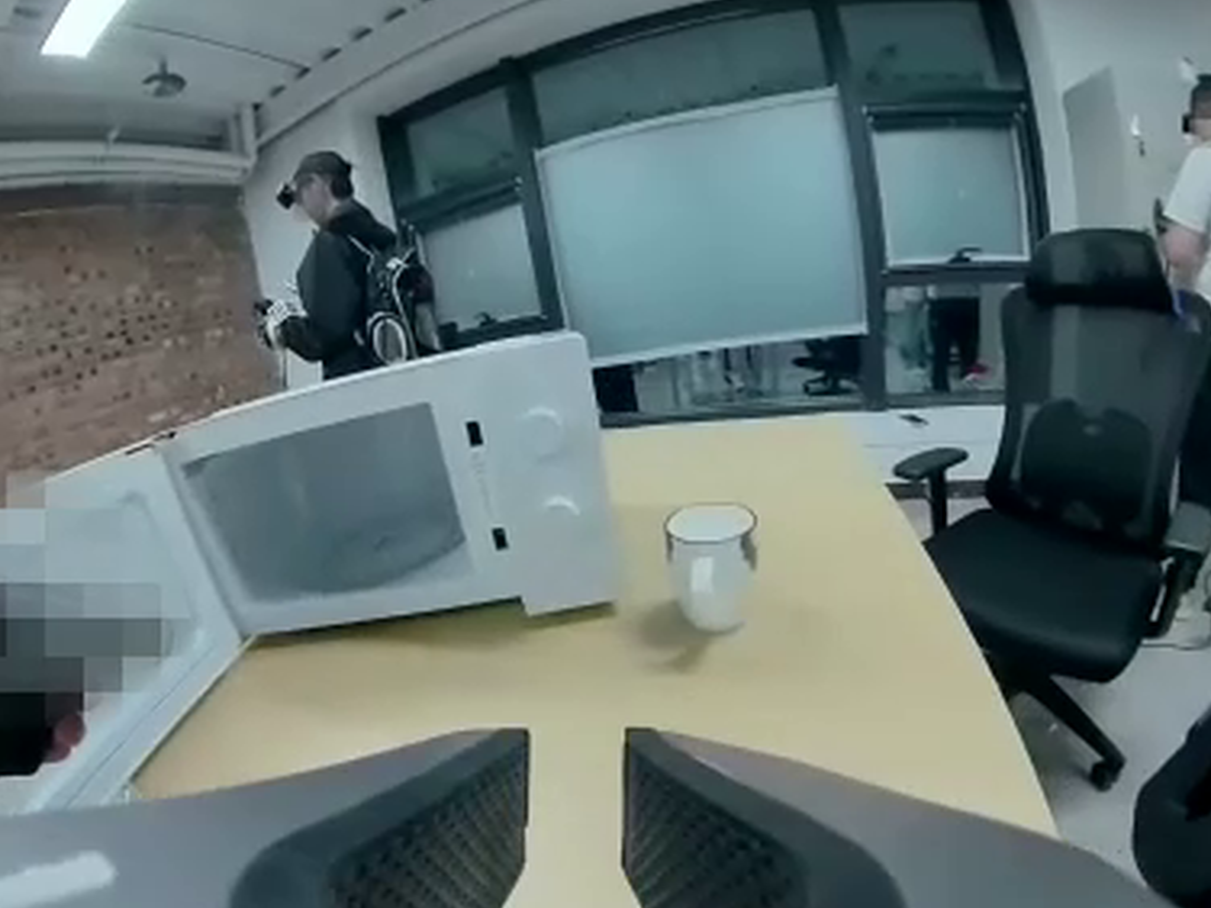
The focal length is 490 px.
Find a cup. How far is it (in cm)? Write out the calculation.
Location: (713, 542)
Edge pixels: (671, 569), (755, 569)
Span in the image = 755 - 671 = 84 px
True span ≈ 6.6 cm
Depth = focal length × true span / span in the image = 490 × 6.6 / 84 = 38.5 cm
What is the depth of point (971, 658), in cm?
29.4
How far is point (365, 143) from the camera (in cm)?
237.5
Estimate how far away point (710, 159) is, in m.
2.074
